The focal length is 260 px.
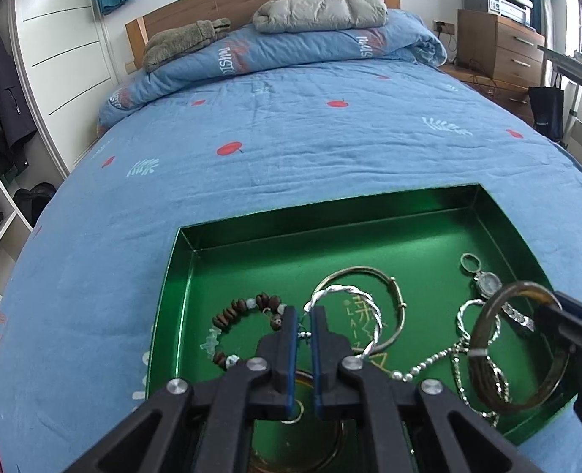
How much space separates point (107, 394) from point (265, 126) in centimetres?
46.0

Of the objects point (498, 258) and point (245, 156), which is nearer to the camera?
point (498, 258)

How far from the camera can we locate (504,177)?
26.6 centimetres

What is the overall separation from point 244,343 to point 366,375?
4.84 inches

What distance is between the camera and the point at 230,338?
0.178 m

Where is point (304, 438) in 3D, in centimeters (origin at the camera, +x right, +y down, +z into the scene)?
(0.7, 12.2, 12.2)

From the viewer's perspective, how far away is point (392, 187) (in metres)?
0.277

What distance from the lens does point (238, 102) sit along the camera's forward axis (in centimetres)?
58.9

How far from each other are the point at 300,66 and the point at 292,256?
2.921ft

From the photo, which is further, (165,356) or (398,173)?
(398,173)

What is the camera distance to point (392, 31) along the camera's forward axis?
2.484 feet

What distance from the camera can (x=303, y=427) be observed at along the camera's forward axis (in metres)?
0.127

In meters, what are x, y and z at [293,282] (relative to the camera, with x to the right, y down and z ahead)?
(0.002, 0.037, 0.204)

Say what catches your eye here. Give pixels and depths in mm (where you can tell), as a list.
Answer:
- beaded bracelet [240,323]
- twisted silver bangle [352,319]
- green tray [392,217]: 230 mm

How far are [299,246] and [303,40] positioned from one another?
0.954 metres

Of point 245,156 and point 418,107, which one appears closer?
point 245,156

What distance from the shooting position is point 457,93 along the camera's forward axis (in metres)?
0.545

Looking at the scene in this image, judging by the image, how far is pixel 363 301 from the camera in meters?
0.181
